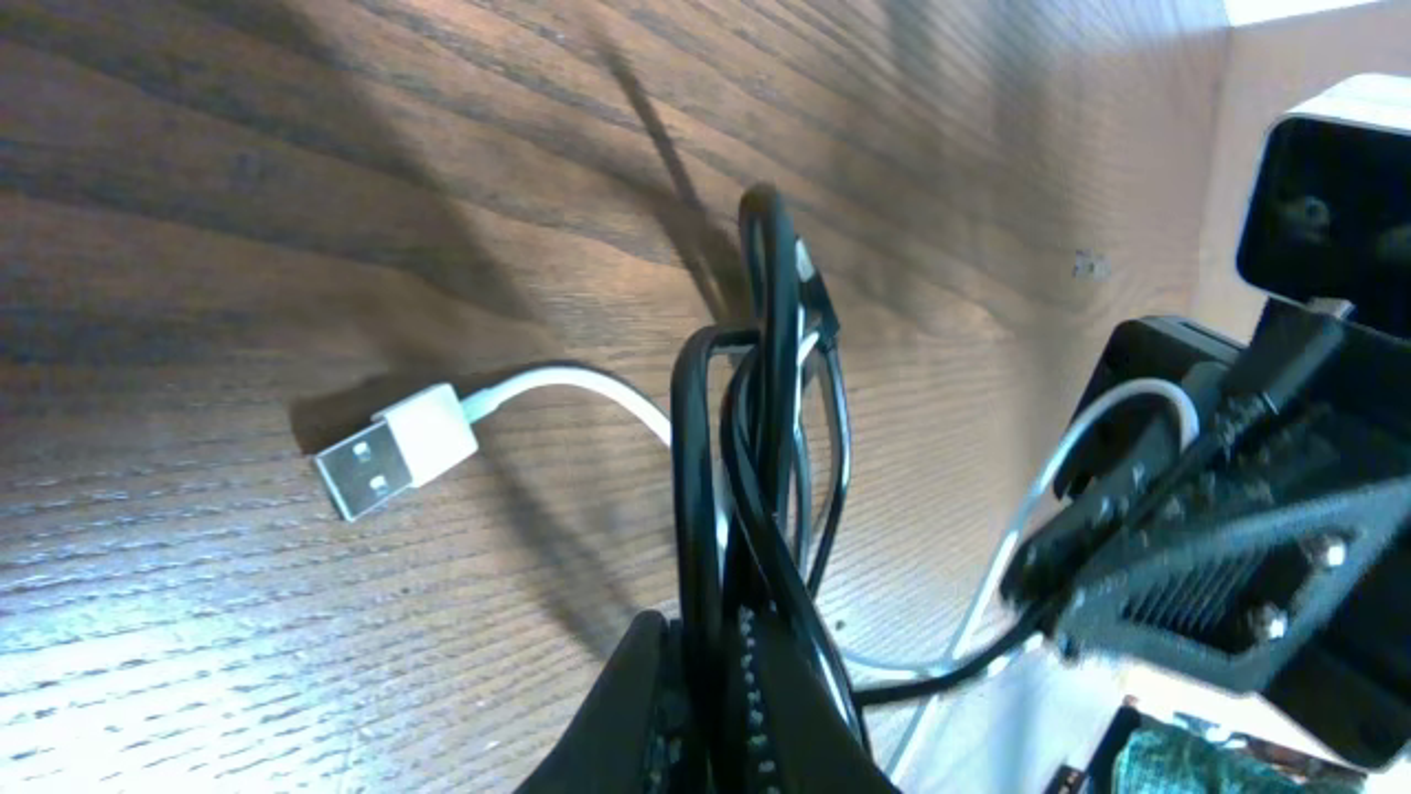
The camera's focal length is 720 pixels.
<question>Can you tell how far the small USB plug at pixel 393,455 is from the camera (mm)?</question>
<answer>around 125 mm</answer>
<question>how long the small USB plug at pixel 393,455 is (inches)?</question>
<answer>around 1.0 in</answer>
